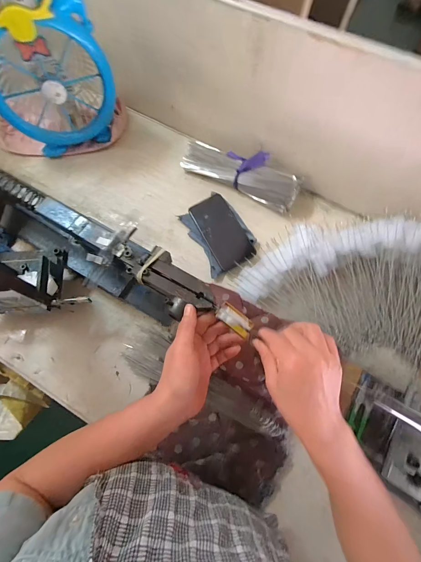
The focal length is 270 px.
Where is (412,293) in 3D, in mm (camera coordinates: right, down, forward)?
(365, 23, 490)

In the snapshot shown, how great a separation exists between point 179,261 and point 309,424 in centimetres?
37.4

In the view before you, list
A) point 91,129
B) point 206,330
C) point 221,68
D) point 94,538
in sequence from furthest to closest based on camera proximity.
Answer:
point 91,129, point 221,68, point 206,330, point 94,538

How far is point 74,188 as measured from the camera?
60.9 centimetres

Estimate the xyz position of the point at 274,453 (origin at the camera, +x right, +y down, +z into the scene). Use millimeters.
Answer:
(100, 267, 421)

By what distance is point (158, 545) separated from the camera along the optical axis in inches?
8.61

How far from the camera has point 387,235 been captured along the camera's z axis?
19.17 inches

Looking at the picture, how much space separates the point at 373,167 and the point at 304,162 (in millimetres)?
129

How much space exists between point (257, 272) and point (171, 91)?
44.3 cm

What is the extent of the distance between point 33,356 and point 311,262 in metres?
0.531

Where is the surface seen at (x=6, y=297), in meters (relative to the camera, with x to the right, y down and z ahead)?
(-0.268, 0.021, 0.356)

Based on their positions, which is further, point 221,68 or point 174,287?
point 221,68

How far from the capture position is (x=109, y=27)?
0.502m

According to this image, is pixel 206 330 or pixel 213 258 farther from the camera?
pixel 213 258

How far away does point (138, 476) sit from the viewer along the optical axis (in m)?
0.281

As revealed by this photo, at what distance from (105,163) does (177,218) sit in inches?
9.27

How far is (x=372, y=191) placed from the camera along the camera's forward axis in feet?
1.765

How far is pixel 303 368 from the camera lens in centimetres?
27.2

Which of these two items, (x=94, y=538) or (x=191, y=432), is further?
(x=191, y=432)

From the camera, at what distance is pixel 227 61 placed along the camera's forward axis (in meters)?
0.484

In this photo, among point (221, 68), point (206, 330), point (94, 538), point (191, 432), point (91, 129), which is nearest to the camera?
point (94, 538)

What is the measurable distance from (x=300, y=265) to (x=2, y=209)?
56.6 centimetres

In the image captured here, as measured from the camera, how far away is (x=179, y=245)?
1.849 ft
